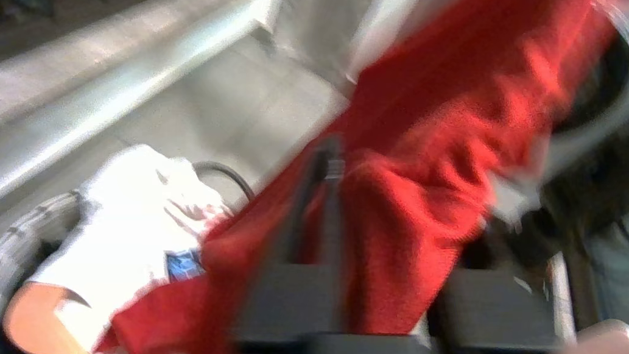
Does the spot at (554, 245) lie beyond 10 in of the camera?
Yes.
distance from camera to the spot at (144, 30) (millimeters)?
938 mm.
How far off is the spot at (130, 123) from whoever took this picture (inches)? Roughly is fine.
43 in.
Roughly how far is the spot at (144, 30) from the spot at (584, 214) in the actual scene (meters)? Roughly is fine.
0.95 m.
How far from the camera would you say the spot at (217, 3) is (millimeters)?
1121 mm.
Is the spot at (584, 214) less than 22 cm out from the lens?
No.
